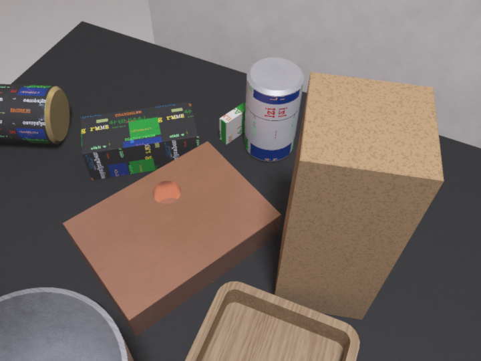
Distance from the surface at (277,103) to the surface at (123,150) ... 192 millimetres
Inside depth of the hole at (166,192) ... 34 millimetres
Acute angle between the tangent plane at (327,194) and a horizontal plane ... 90 deg
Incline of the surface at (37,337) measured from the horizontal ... 89 deg
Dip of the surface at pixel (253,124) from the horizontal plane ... 90 deg
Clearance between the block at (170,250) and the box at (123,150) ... 6 millimetres
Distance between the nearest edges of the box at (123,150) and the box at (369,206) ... 145 millimetres
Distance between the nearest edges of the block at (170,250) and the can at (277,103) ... 50 millimetres
